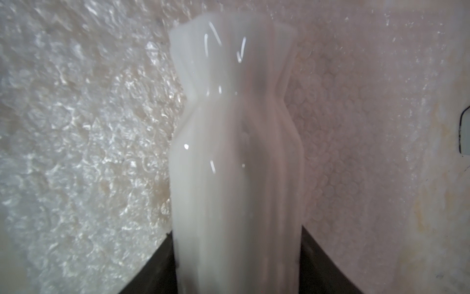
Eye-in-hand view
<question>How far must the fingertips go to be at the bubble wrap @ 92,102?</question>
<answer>10.4 centimetres.</answer>
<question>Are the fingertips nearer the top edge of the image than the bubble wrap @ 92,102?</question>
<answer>No.</answer>
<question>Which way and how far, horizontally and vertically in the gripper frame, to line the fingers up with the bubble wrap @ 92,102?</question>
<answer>Left 7.5 centimetres, then up 6.8 centimetres.</answer>
